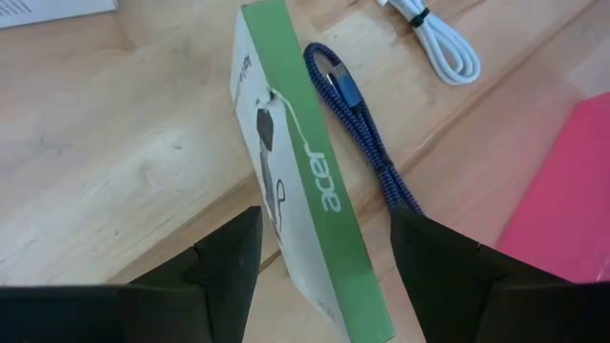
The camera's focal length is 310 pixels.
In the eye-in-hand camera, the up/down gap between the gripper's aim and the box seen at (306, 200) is 0.6 inches up.
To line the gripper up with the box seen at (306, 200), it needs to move 0.4 inches left.
